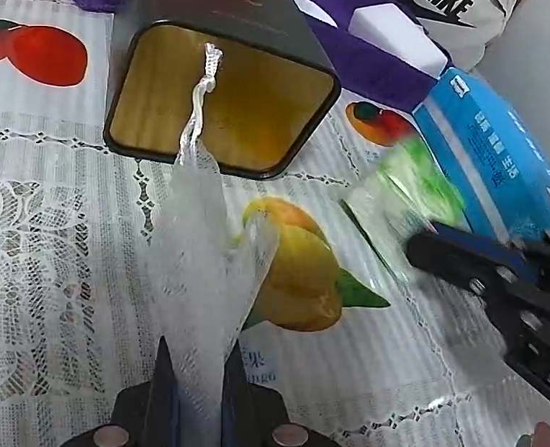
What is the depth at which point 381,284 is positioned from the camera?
0.20 meters

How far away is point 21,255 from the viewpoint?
12.0 cm

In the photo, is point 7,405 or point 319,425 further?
point 319,425

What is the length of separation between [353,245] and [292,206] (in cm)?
3.4

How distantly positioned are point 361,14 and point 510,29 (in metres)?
0.57

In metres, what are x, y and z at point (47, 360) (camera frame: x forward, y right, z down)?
(0.105, -0.061, 0.038)

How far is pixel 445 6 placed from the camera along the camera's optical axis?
0.48 metres

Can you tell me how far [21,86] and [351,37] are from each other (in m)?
0.21

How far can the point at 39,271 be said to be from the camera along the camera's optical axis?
12.0 centimetres

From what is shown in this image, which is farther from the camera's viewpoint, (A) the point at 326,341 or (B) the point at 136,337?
(A) the point at 326,341

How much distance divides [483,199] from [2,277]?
0.27 meters

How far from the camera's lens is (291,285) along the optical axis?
16.8 cm

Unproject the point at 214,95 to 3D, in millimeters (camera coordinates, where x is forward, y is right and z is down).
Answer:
(155, -21, -47)

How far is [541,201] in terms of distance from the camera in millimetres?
236

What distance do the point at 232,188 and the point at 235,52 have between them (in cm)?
6.2

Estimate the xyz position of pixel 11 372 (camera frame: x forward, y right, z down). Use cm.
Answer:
(9.7, -6.9, 4.0)

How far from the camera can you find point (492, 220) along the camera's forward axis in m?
0.27

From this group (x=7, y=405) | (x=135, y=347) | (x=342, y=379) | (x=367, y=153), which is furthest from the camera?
(x=367, y=153)

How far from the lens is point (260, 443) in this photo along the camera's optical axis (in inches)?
3.07

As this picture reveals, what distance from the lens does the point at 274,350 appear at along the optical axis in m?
0.15

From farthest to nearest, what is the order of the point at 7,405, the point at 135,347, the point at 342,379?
the point at 342,379
the point at 135,347
the point at 7,405

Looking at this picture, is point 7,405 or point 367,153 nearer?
point 7,405
